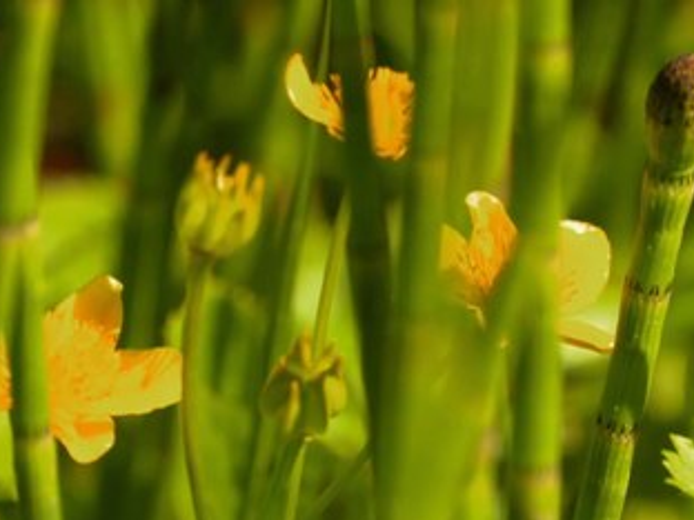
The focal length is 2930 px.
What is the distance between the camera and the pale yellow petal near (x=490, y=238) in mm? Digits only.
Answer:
457
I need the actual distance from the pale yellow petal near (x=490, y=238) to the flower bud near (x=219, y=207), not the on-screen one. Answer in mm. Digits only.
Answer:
54
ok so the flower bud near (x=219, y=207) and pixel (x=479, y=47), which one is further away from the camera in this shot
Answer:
flower bud near (x=219, y=207)
